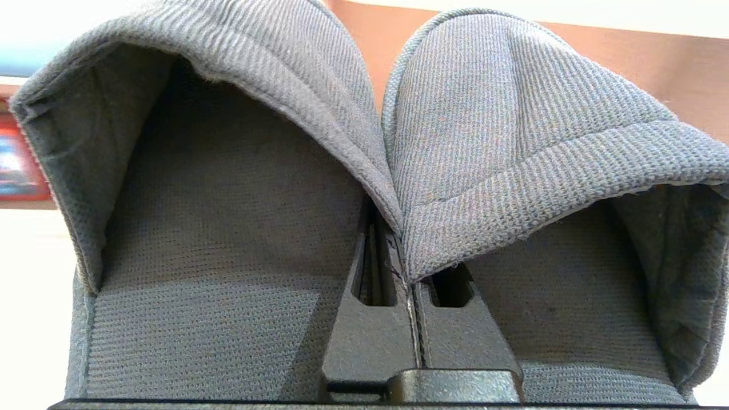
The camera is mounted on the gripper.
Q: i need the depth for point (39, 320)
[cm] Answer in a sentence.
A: The z-distance from the camera to point (39, 320) is 75.0 centimeters.
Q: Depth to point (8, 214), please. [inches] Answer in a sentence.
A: Relative to the camera, point (8, 214) sits at a depth of 33.5 inches.
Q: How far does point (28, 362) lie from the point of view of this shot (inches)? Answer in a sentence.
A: Along the camera's viewing axis, point (28, 362) is 27.2 inches out.
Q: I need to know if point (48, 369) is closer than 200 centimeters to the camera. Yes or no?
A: yes
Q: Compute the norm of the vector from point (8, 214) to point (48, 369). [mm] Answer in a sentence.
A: A string stretched from point (8, 214) to point (48, 369) would measure 405 millimeters.
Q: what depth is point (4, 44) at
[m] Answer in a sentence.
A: From the viewpoint of this photo, point (4, 44) is 0.594 meters away.
